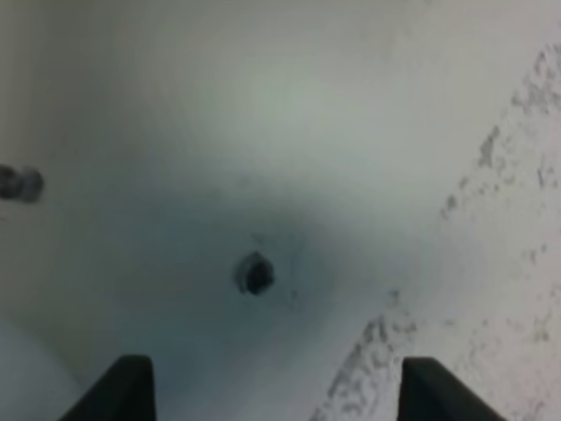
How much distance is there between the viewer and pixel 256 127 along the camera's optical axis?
180 millimetres

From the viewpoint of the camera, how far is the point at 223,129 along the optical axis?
7.08 inches

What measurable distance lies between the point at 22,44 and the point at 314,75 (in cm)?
7.7

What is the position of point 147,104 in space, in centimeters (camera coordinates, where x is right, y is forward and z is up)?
(-3.6, 17.6, 2.9)

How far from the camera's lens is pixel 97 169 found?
17.8cm

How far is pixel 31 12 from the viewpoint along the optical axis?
0.169 meters

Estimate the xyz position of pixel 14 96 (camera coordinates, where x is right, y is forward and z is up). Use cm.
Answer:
(-7.0, 17.2, 3.0)

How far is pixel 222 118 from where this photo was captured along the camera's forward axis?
17.9 centimetres

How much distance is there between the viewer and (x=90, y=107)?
17.5 centimetres

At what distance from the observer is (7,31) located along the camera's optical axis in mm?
169

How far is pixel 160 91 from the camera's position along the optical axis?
6.91 inches

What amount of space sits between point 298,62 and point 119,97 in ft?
0.162

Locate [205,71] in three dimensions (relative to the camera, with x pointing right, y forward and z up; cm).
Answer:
(-2.0, 17.7, 3.7)

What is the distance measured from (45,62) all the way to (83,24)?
0.046ft

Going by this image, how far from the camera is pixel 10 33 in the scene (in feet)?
0.555
